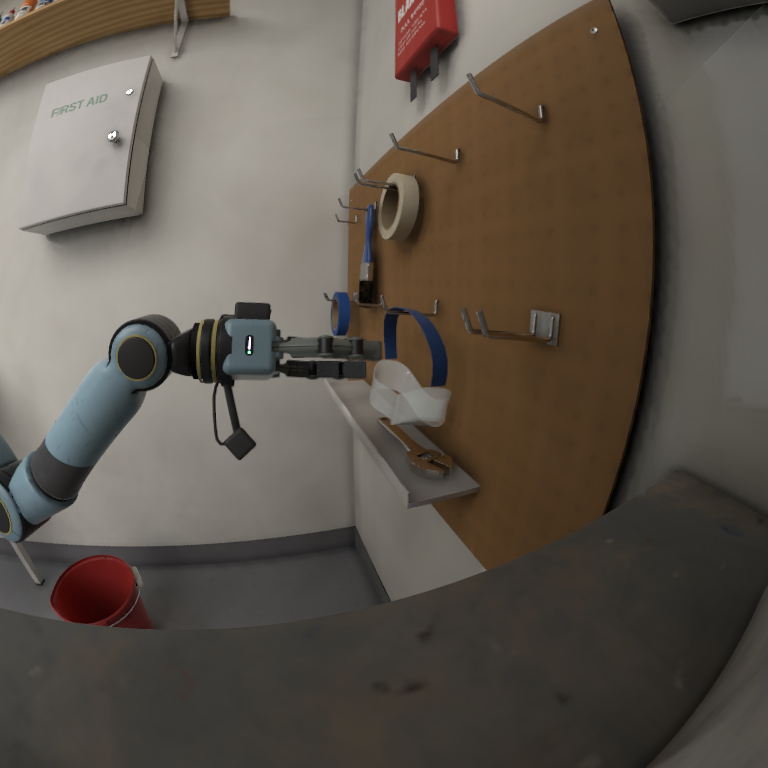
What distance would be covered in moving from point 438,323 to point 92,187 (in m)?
0.889

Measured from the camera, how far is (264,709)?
0.060 metres

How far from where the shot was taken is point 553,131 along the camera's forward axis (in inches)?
8.62

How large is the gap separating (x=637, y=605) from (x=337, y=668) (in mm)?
112

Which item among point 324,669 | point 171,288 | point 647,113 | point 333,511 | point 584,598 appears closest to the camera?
point 324,669

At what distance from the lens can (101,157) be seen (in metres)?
0.508

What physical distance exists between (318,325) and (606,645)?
978mm

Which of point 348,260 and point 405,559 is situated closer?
point 405,559

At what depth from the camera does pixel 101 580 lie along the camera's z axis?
67.2cm

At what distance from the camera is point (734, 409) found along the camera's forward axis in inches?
5.36

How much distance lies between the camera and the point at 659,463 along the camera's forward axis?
0.194m

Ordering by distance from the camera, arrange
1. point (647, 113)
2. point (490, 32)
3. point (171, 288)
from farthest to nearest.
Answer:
point (171, 288), point (490, 32), point (647, 113)

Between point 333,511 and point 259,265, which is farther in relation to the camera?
point 333,511

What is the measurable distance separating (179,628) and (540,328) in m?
1.221

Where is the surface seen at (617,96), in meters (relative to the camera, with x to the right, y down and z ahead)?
(0.175, -0.215, 0.148)

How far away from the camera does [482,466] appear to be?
1.277 ft

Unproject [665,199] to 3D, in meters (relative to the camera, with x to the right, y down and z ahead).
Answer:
(0.202, -0.133, 0.162)

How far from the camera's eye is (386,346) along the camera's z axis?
0.537 m

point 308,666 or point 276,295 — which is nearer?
point 308,666

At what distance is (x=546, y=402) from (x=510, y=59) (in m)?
0.368

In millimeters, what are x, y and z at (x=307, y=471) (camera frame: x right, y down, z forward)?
(-253, 290, 1092)

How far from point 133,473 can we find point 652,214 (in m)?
1.297

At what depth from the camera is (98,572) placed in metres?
0.669
